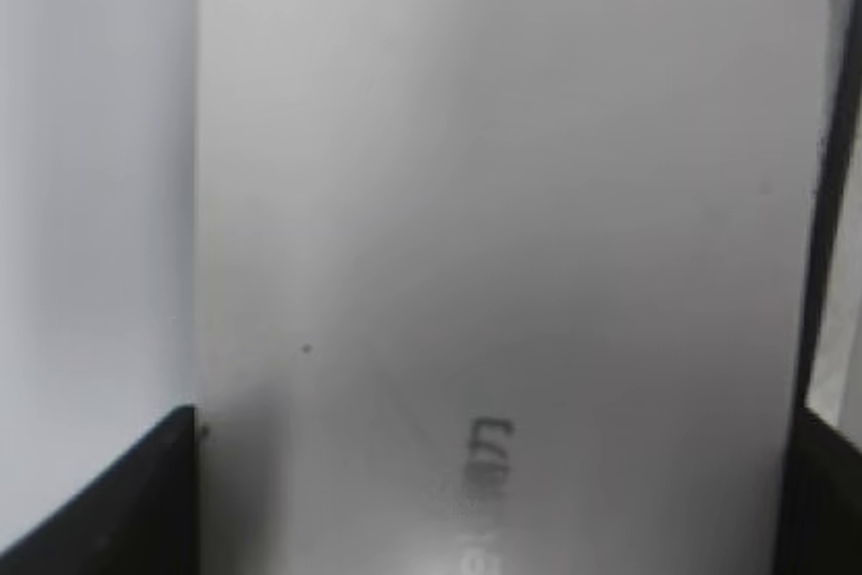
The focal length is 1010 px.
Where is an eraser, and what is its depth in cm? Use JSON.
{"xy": [499, 212], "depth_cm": 9.7}
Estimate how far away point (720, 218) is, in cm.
9.7
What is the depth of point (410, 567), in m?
0.10
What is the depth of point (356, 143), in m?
0.10
